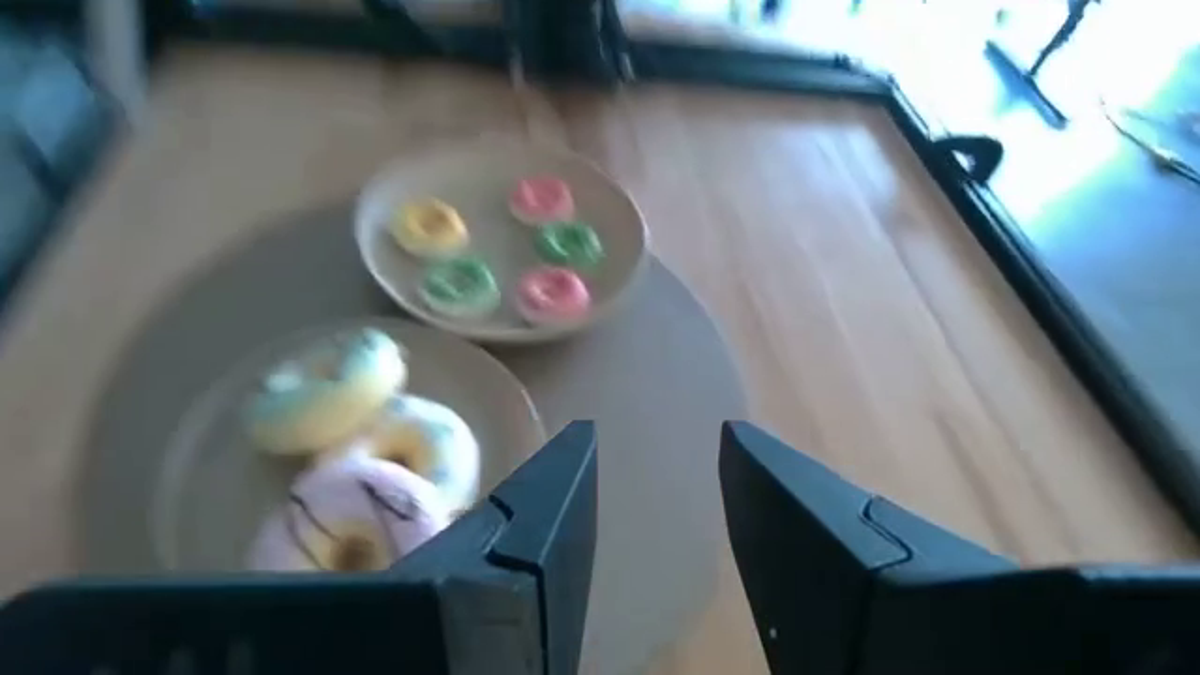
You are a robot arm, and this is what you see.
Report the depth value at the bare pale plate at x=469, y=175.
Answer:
45.8 centimeters
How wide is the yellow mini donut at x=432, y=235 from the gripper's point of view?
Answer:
4.9 centimeters
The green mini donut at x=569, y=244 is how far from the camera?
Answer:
42.7 centimeters
